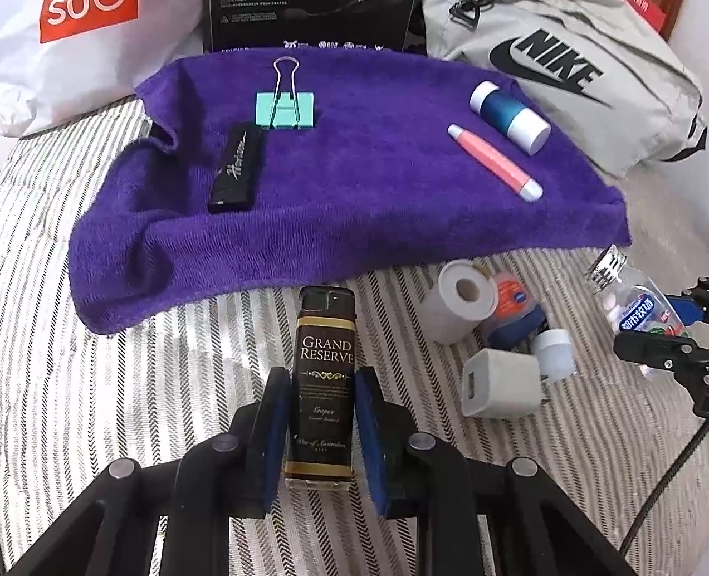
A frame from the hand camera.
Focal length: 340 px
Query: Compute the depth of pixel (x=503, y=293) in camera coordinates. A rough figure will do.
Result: Roughly 6 inches
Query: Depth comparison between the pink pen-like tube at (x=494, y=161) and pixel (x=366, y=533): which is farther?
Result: The pink pen-like tube at (x=494, y=161)
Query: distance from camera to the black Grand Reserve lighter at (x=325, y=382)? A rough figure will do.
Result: Roughly 5 inches
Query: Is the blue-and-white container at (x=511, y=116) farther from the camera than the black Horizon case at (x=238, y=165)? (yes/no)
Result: Yes
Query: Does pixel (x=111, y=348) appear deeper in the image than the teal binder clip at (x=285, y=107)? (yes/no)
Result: No
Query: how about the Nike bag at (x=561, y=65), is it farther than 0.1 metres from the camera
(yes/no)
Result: Yes
